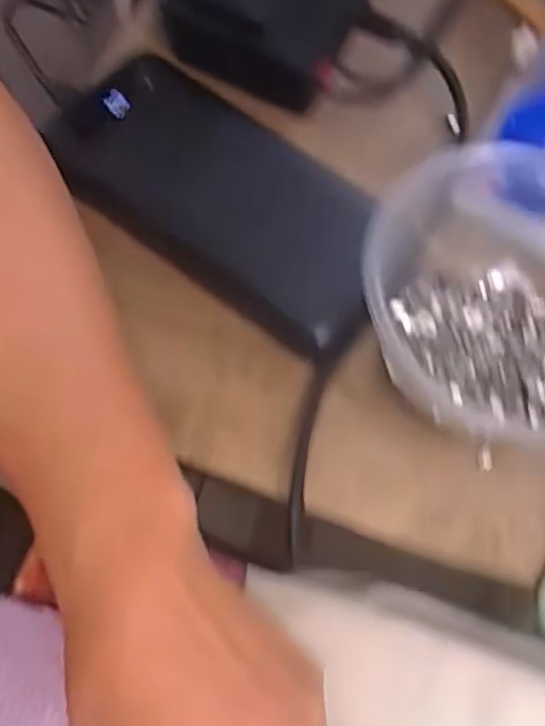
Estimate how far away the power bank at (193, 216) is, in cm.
28.9
